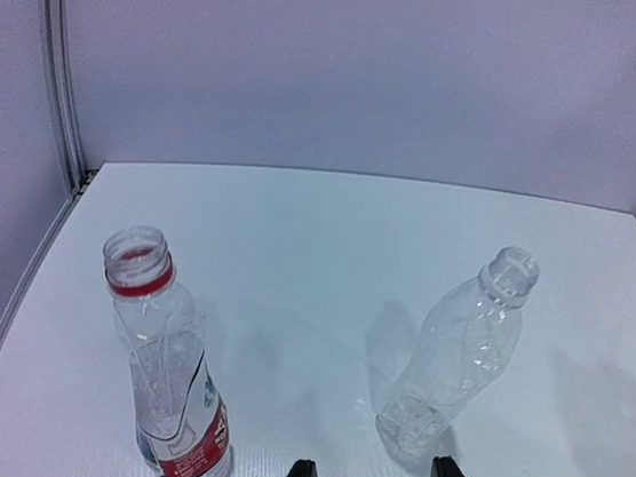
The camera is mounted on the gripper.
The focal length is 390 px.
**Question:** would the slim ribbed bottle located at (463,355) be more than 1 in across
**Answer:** yes

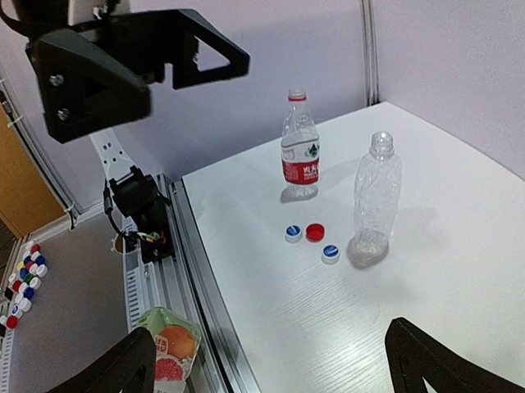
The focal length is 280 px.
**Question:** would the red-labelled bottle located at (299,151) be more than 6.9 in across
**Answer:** no

